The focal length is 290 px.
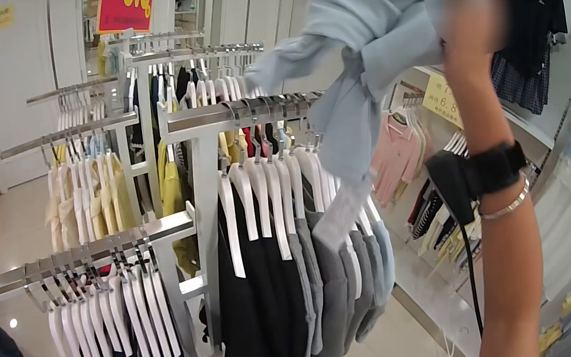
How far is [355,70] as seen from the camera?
276 mm

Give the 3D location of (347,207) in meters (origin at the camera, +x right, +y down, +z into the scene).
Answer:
(0.080, 0.036, 0.365)

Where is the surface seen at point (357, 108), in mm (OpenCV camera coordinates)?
(79, -77, 302)

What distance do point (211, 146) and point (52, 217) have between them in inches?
21.36

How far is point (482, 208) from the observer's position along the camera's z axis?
0.737 feet

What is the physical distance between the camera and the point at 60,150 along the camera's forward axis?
61.5 cm

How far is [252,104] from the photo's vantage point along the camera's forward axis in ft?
1.133

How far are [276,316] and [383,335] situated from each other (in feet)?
4.997

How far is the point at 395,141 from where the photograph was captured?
1653mm

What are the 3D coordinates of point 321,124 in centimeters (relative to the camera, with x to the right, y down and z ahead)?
(4.3, -6.5, 33.7)

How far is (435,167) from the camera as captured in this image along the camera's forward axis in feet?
0.779

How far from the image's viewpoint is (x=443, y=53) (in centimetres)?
21.8

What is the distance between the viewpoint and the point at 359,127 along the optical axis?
316mm

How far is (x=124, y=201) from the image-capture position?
77.4cm
